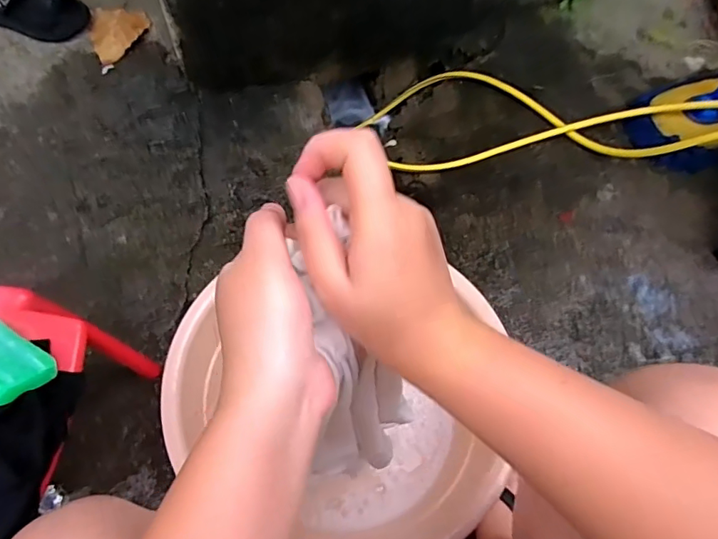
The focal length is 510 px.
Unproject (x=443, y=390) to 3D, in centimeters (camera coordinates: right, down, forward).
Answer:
(4.1, 6.1, 25.7)

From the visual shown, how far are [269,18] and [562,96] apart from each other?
58.5cm

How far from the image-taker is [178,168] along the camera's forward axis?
93.6 cm

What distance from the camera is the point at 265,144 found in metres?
1.001

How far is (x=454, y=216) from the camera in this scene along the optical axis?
955mm

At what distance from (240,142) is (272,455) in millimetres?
858

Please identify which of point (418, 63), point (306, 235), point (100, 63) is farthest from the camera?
point (418, 63)

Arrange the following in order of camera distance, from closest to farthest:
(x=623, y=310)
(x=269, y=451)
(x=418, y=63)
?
(x=269, y=451)
(x=623, y=310)
(x=418, y=63)

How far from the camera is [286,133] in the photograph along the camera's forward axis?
1.021m

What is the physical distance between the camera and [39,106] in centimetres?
92.2

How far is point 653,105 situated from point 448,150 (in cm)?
36.7

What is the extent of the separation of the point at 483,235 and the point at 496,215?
4.6 cm

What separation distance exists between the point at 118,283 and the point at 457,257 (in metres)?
0.589

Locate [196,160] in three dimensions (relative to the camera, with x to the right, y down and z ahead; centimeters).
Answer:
(-30.9, -20.2, 95.1)

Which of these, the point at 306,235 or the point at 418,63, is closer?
the point at 306,235

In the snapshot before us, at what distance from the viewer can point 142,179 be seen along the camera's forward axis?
0.915 meters

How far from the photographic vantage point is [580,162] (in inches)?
39.09

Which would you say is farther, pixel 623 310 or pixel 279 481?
pixel 623 310

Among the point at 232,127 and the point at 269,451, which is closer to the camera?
the point at 269,451

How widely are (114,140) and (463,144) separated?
66.2cm

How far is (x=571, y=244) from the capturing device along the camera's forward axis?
906 mm

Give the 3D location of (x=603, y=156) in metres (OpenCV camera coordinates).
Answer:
(0.446, -0.204, 0.996)

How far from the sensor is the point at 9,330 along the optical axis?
0.496 meters
